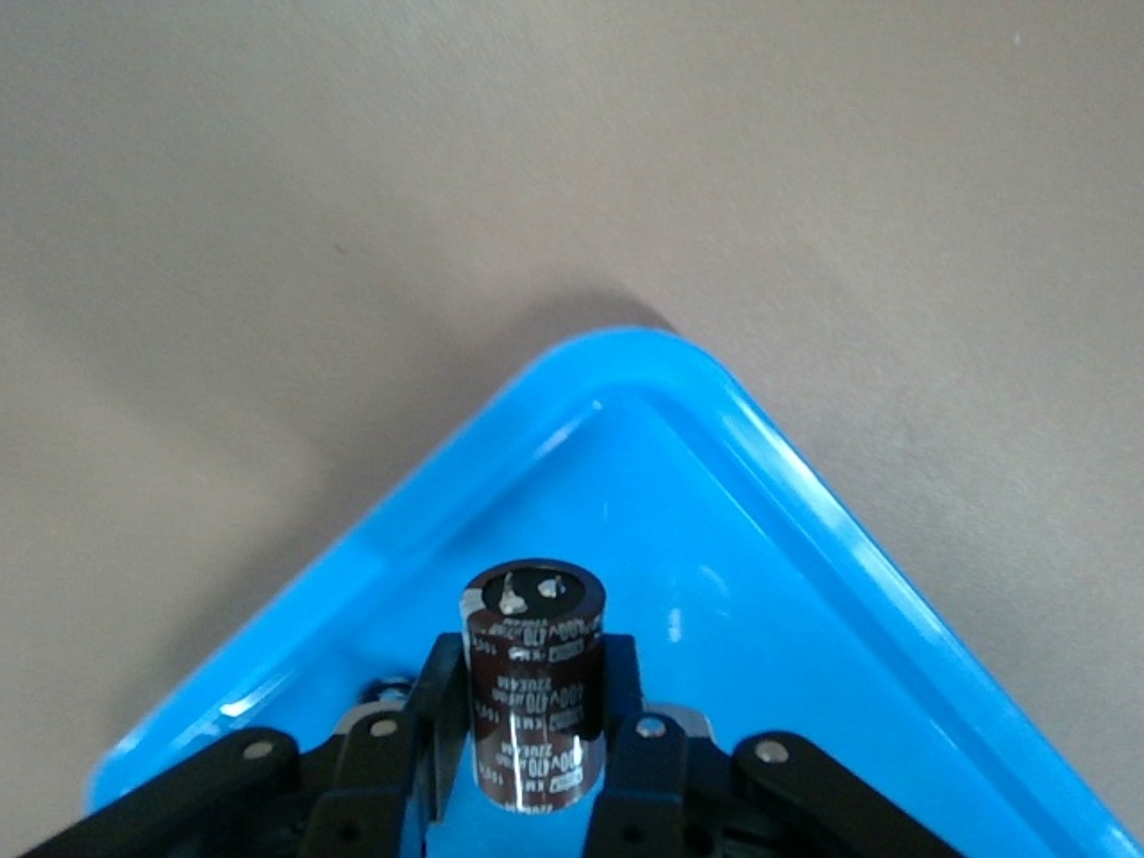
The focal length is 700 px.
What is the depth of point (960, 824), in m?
0.24
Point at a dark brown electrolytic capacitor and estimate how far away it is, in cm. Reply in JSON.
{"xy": [529, 669], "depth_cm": 13.3}
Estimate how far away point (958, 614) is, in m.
0.23
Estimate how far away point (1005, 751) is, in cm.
20.4
